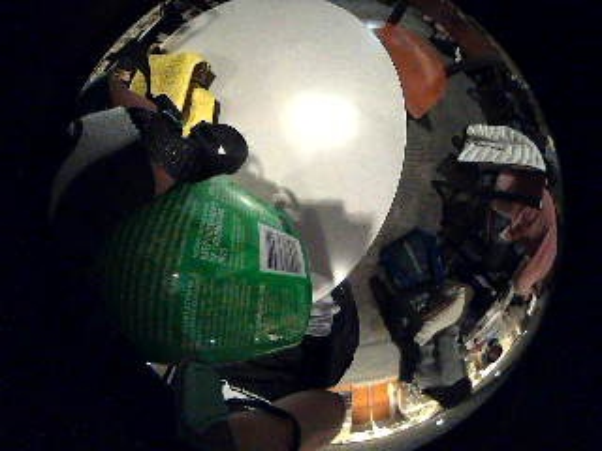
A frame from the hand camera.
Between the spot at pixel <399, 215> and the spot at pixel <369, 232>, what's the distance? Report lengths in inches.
35.0
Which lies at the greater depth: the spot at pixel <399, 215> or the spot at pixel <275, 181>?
spot at pixel <399, 215>
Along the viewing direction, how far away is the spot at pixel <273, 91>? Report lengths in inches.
5.0
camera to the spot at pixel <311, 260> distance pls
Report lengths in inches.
7.2
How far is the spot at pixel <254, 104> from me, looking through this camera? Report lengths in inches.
5.2
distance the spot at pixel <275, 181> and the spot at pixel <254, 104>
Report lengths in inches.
3.8
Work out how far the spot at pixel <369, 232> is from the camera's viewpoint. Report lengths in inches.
6.3
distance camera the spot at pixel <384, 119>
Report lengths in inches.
4.8
